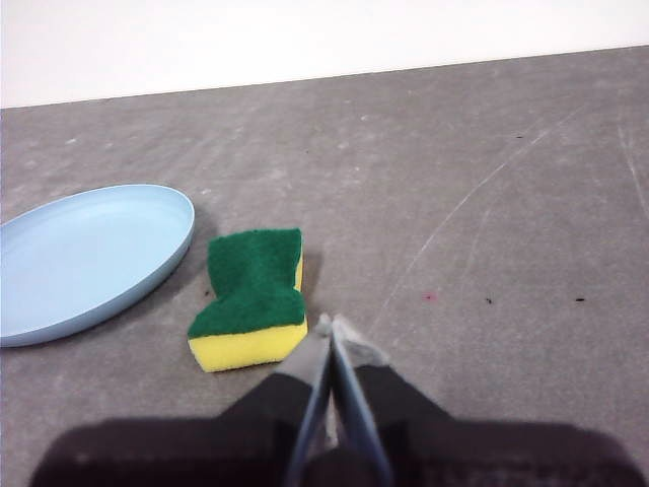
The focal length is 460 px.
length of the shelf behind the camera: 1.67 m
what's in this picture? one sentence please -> a gripper is pointing at a green and yellow sponge that sits next to a light blue plate on a scuffed gray surface.
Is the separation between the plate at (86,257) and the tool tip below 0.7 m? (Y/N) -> Y
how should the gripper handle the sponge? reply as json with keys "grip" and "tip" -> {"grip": "close gently on opposite sides at the narrow middle", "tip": "it's soft and will squash, so lift it straight up and keep clear of the plate"}
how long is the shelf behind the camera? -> the shelf behind the camera is 1.67 m long.
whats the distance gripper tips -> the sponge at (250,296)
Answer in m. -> 0.147 m
